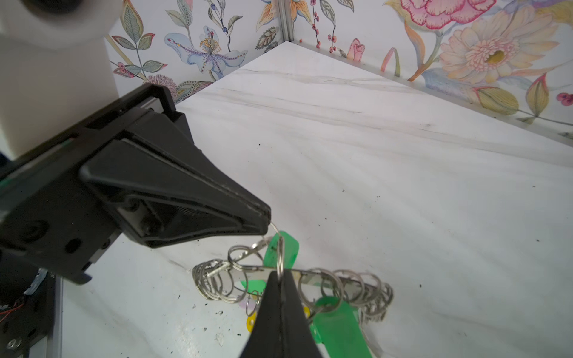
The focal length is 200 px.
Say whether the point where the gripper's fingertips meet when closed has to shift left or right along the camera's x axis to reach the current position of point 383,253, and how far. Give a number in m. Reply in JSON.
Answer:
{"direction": "right", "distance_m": 0.134}

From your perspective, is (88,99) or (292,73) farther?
(292,73)

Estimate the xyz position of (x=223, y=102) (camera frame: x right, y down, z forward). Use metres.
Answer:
(-0.146, -0.162, 0.523)

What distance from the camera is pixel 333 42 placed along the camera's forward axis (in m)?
0.58

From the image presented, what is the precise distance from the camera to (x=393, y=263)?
0.25 m

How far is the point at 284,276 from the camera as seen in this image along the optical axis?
8.7 centimetres

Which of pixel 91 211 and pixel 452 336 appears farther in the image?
pixel 452 336

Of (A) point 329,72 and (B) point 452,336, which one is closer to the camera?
(B) point 452,336

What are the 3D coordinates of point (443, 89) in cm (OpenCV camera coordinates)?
(34.6, -15.7, 42.0)

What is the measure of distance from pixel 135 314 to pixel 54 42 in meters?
0.32

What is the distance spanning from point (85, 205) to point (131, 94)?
0.07 m

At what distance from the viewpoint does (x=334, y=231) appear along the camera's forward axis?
11.15 inches

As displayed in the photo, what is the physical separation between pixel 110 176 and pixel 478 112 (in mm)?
531

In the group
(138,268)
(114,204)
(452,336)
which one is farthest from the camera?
(138,268)

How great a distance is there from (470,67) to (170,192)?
519mm

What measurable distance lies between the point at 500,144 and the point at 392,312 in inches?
11.82

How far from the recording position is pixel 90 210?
0.10 m

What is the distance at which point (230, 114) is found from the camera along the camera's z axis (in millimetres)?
489

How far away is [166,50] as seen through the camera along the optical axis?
0.54 m

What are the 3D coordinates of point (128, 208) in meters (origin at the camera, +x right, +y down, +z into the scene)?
(-0.074, 0.018, 0.098)

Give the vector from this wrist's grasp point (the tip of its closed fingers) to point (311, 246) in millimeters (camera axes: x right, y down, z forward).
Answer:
(45, 49, 183)

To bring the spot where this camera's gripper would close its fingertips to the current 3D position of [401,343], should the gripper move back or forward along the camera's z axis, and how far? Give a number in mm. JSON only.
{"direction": "forward", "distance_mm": 111}

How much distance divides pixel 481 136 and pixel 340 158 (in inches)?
8.93

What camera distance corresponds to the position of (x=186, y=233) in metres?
0.11

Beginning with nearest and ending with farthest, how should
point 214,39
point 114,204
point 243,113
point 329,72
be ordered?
1. point 114,204
2. point 243,113
3. point 329,72
4. point 214,39

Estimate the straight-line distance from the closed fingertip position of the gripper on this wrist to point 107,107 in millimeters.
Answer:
124

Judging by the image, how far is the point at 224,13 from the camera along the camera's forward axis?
57.0 cm
